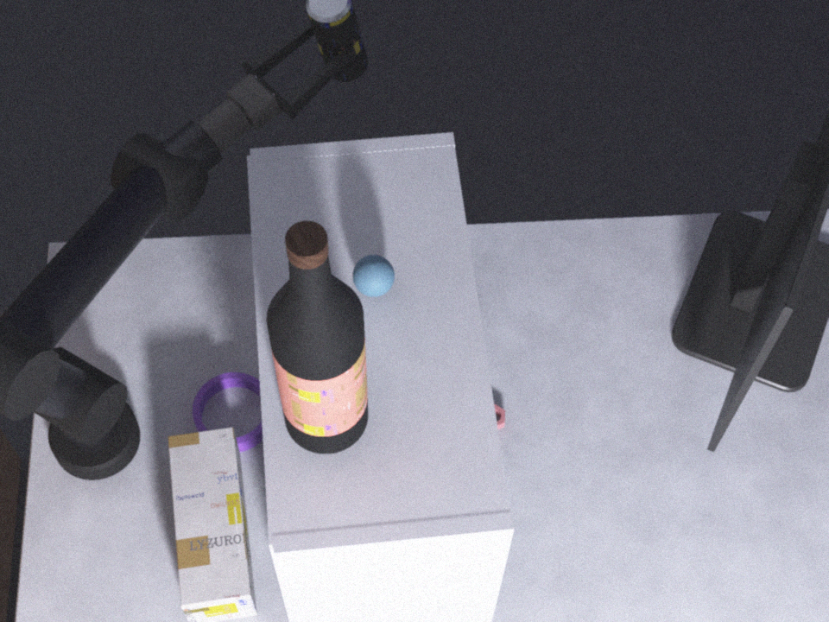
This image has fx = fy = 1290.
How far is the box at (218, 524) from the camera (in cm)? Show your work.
Real size ≈ 7.5 cm
Opposite edges: (175, 529), (246, 521)
Size in pixels = √((246 − 175)² + (529 − 521)²) = 71 px
Depth = focal length × real size / size in pixels = 1290 × 7.5 / 71 = 136.3 cm
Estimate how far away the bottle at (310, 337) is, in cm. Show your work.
Real size ≈ 7.3 cm
Opposite edges: (269, 339), (364, 335)
Size in pixels = √((364 − 269)² + (339 − 335)²) = 95 px
Depth = focal length × real size / size in pixels = 1290 × 7.3 / 95 = 99.1 cm
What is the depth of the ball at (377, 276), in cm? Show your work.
Real size ≈ 3.9 cm
Opposite edges: (352, 276), (394, 276)
Size in pixels = 394 − 352 = 42 px
Depth = focal length × real size / size in pixels = 1290 × 3.9 / 42 = 119.8 cm
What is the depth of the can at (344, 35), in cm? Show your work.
Real size ≈ 5.2 cm
Opposite edges: (317, 43), (360, 32)
Size in pixels = √((360 − 317)² + (43 − 32)²) = 44 px
Depth = focal length × real size / size in pixels = 1290 × 5.2 / 44 = 152.5 cm
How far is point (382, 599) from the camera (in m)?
1.256
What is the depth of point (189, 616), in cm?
135.8
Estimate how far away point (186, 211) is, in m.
1.499
